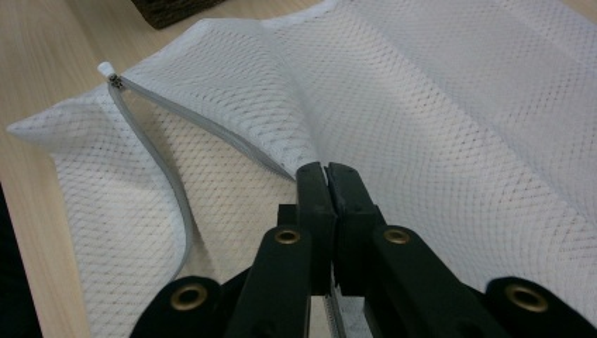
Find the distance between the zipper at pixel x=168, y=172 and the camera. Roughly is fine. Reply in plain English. I'd estimate 22cm.
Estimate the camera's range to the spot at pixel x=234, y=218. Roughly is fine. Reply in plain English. About 21cm from the camera.
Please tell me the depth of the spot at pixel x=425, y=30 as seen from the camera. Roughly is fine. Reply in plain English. About 28cm.
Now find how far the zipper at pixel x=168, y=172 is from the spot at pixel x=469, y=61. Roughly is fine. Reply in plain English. Roughly 27cm.
